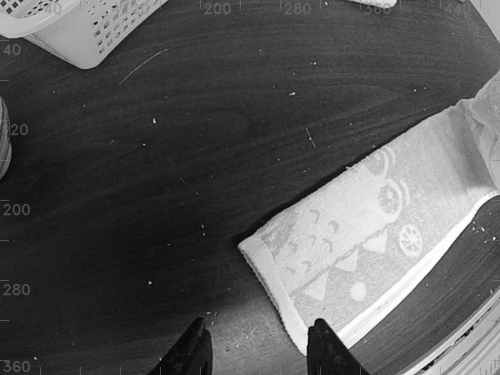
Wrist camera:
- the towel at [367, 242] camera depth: 8.0 in
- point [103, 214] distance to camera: 7.0 in
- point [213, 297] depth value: 7.1 in
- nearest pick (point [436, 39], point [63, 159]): Point [63, 159]
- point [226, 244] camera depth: 7.5 in
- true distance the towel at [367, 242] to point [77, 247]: 9.2 in
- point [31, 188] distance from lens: 6.6 in
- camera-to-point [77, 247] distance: 6.7 in
